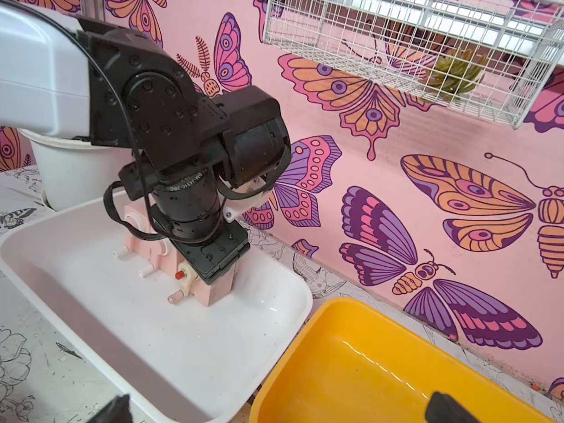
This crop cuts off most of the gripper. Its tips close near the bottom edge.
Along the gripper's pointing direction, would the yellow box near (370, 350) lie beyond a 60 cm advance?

No

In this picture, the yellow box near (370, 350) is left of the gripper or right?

Right, judging by the image.

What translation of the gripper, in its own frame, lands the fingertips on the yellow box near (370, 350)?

Move 12.6 cm right, 23.9 cm down and 26.6 cm forward.

